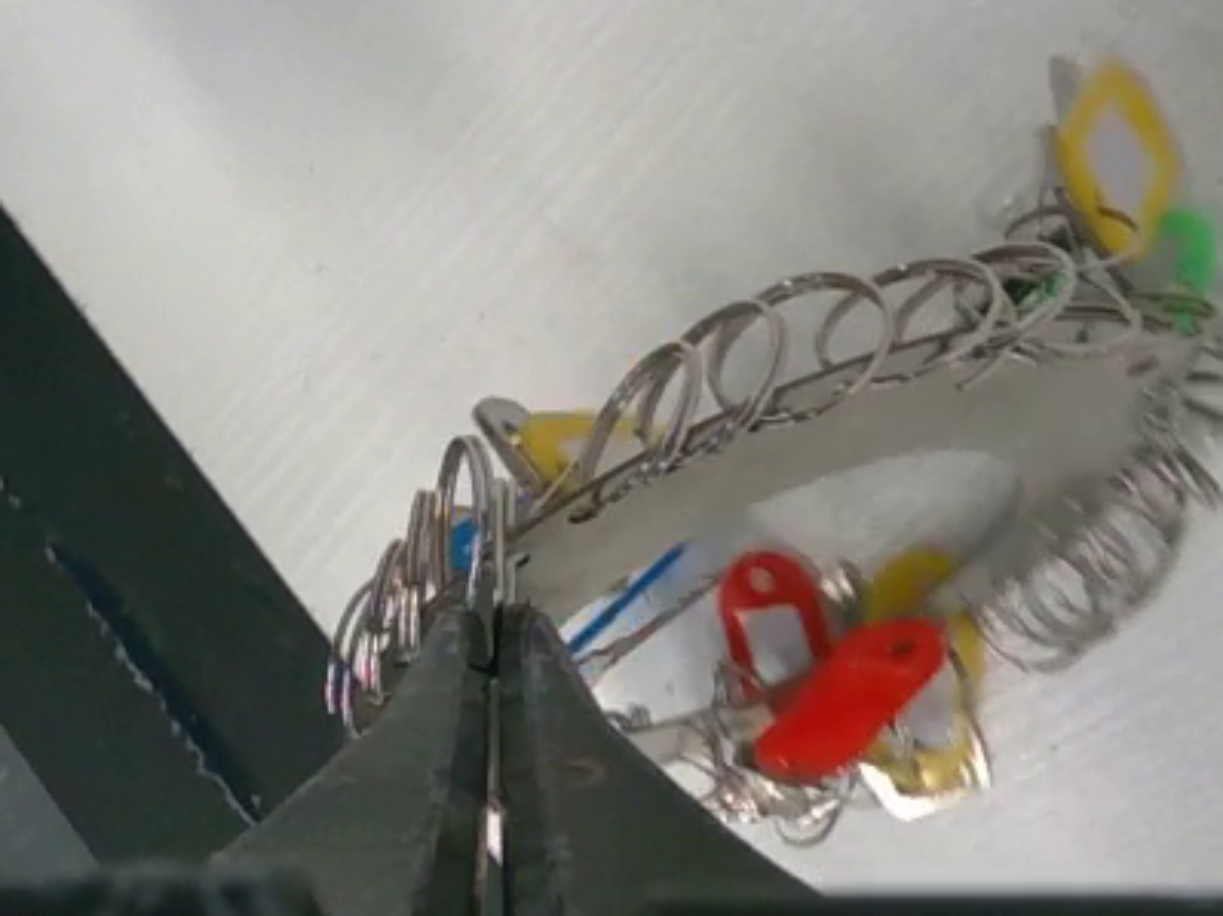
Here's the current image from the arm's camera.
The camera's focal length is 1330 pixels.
the yellow tag at column 1114, row 139 len - 2.7 centimeters
